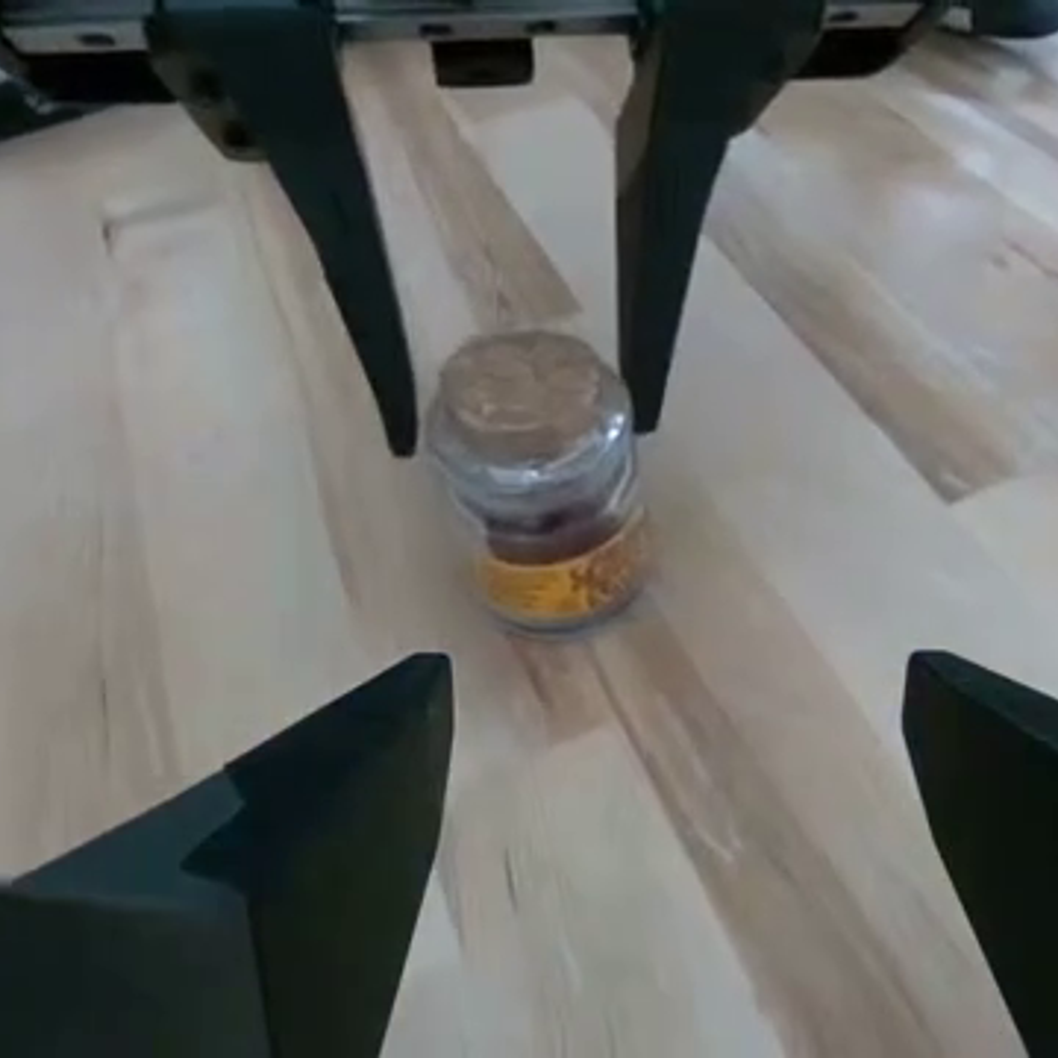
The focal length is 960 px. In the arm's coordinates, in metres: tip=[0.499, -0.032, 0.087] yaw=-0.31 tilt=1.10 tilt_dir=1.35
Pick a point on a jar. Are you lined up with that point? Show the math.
Jar: pixel (530, 412)
Spot straight below the gripper: (737, 944)
Gap right in the image ~ -0.027 m
Gap up in the image ~ 0.075 m
Image right, in the arm's axes = (cos(yaw), sin(yaw)) = (cos(-0.31), sin(-0.31)) = (0.952, -0.305)
Image up, in the arm's axes = (-sin(yaw), cos(yaw)) = (0.305, 0.952)
Move = gap right * image right + gap up * image up = -0.027 * (0.952, -0.305) + 0.075 * (0.305, 0.952) = (-0.003, 0.080) m
Goal = tip + move = (0.499, -0.032) + (-0.003, 0.080) = (0.496, 0.048) m
Distance to move = sqrt((-0.003)**2 + 0.080**2) = 0.080 m
Lined up (within 0.02 m)? 0.080 >= 0.02, so no
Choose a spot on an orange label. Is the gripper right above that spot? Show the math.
Orange label: pixel (571, 589)
Spot straight below the gripper: (737, 944)
Gap right in the image ~ -0.026 m
Gap up in the image ~ 0.065 m
Image right, in the arm's axes = (cos(yaw), sin(yaw)) = (cos(-0.31), sin(-0.31)) = (0.952, -0.305)
Image up, in the arm's axes = (-sin(yaw), cos(yaw)) = (0.305, 0.952)
Move = gap right * image right + gap up * image up = -0.026 * (0.952, -0.305) + 0.065 * (0.305, 0.952) = (-0.005, 0.070) m
Goal = tip + move = (0.499, -0.032) + (-0.005, 0.070) = (0.494, 0.038) m
Distance to move = sqrt((-0.005)**2 + 0.070**2) = 0.070 m
Lined up (within 0.02 m)? 0.070 >= 0.02, so no
